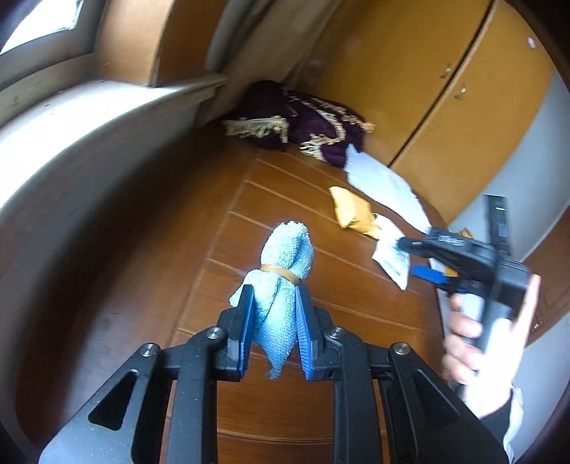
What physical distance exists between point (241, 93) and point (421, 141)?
575 millimetres

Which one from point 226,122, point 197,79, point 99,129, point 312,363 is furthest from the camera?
point 226,122

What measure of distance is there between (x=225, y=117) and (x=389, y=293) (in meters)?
0.37

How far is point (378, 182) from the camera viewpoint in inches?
18.98

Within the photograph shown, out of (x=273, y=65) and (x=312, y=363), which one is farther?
(x=273, y=65)

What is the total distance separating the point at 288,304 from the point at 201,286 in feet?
0.27

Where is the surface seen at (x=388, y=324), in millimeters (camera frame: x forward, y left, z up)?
(211, -130, -102)

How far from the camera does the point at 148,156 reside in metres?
0.22

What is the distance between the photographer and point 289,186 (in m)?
0.30

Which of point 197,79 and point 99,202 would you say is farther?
point 197,79

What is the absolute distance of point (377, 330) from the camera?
0.20m

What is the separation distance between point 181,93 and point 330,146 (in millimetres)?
310

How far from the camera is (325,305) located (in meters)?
0.20

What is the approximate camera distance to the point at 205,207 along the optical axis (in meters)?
0.21

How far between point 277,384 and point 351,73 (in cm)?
68.7

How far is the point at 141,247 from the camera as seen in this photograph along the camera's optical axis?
156mm

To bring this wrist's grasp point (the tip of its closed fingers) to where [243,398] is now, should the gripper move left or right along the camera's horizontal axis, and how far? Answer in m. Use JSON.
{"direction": "left", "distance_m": 0.020}

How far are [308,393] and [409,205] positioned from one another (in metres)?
0.53

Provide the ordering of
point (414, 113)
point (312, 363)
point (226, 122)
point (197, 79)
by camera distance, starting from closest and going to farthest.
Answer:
point (312, 363) → point (197, 79) → point (226, 122) → point (414, 113)

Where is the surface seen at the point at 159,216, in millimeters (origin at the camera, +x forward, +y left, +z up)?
(182, 105, 17)

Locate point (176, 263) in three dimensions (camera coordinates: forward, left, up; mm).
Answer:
(162, 78, -23)

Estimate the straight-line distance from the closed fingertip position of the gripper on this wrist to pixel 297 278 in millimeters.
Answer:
21

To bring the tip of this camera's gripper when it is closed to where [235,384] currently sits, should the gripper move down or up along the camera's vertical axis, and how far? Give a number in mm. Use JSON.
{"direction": "down", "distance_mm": 66}

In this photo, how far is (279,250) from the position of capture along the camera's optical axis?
11.8cm

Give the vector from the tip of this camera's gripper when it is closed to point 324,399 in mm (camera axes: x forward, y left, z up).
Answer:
(4, -40, -95)

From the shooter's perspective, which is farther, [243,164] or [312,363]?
[243,164]

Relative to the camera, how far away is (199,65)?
0.639ft
